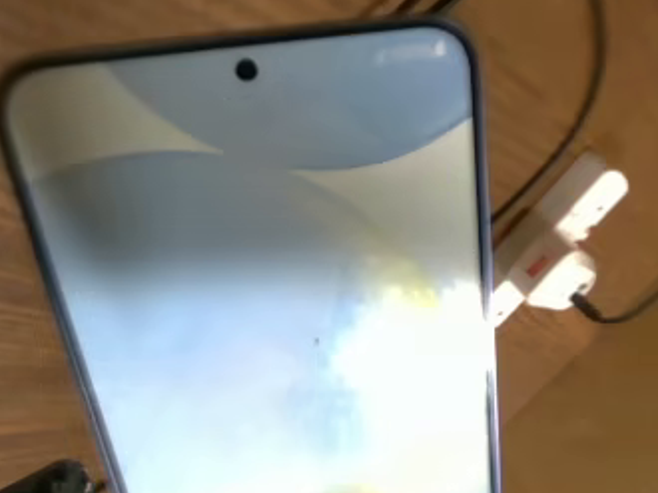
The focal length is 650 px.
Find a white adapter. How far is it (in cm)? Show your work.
Pixel: (545, 270)
Edges: (523, 218), (593, 283)
Apparent span = √((593 - 523)² + (283 - 218)²) = 96 px
Real span ≈ 6.8 cm
Depth = focal length × real span / apparent span = 650 × 6.8 / 96 = 46.0 cm
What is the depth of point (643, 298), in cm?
81.0
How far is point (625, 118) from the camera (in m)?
0.455
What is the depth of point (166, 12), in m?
0.210
